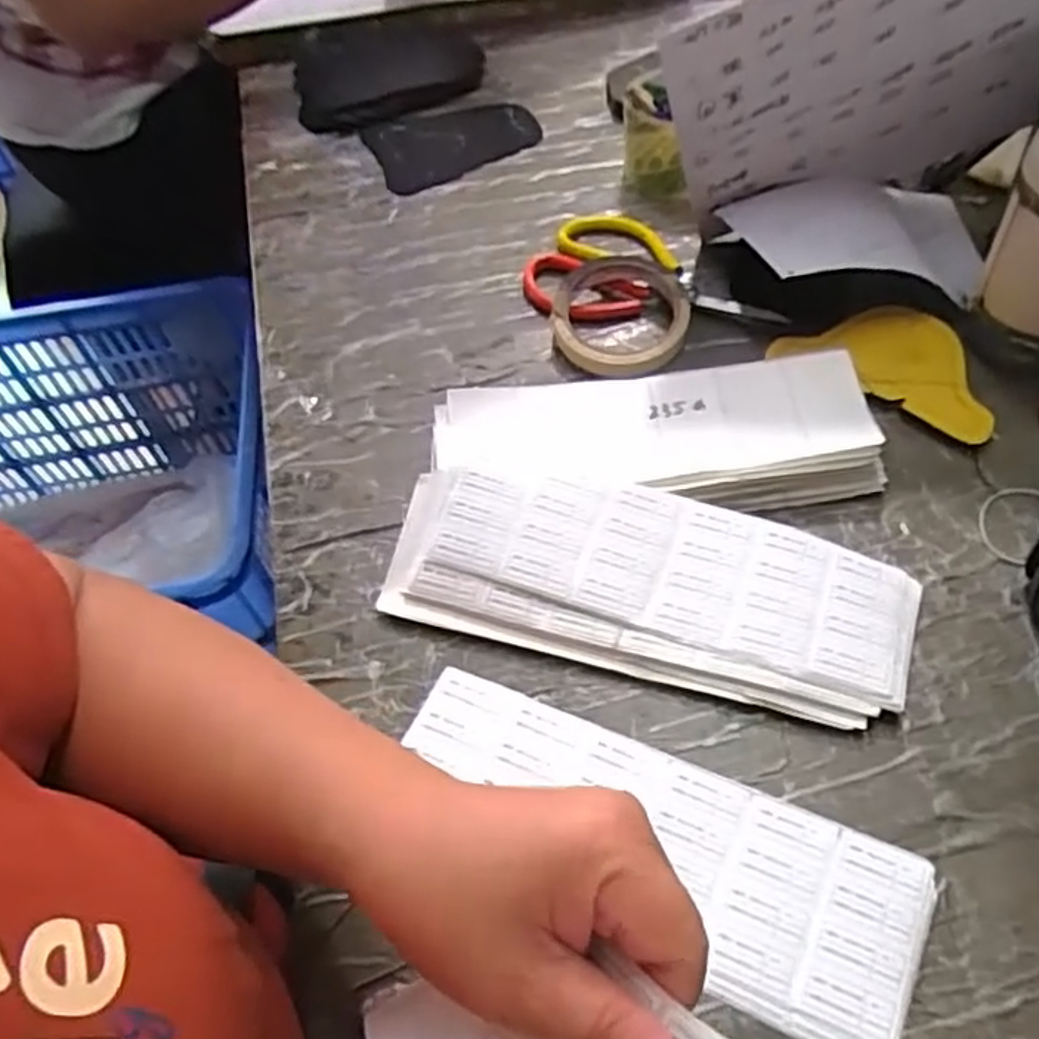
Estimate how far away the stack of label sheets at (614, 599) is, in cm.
47.3
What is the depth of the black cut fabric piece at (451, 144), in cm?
75.2
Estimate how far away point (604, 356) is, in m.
0.593
